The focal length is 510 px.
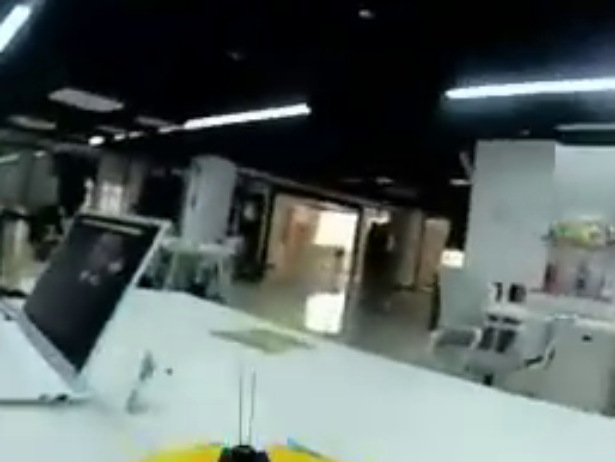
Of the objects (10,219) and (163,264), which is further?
(163,264)

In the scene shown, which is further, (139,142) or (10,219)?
(139,142)

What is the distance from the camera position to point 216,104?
16.343ft

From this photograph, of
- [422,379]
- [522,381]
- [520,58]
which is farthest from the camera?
[520,58]

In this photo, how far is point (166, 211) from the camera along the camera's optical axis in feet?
16.564

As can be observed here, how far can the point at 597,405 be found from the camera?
2.528 m

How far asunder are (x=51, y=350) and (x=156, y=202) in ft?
15.058

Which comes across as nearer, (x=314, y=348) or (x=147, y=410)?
(x=147, y=410)

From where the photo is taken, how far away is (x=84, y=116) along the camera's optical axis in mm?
5024

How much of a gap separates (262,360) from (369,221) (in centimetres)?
415.9

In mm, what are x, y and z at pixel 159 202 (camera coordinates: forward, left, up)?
(5042, 1519, 292)

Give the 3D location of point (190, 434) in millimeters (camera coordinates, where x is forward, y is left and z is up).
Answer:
(556, 133, -243)

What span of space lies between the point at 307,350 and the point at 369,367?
152 mm

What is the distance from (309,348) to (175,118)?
429.6 centimetres

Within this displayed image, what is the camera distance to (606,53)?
2.869 m

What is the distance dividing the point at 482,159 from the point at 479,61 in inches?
70.73

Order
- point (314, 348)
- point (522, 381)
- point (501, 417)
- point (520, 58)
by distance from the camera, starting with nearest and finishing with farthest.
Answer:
point (501, 417) < point (314, 348) < point (522, 381) < point (520, 58)

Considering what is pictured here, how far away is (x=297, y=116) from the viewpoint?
5103 millimetres

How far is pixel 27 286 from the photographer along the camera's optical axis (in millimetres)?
1209

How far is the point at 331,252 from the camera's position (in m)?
5.012

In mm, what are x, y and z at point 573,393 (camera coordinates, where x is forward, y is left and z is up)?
(2618, -1606, -968)

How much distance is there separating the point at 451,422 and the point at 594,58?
3.217 metres

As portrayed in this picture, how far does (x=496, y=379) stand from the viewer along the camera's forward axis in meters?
2.963
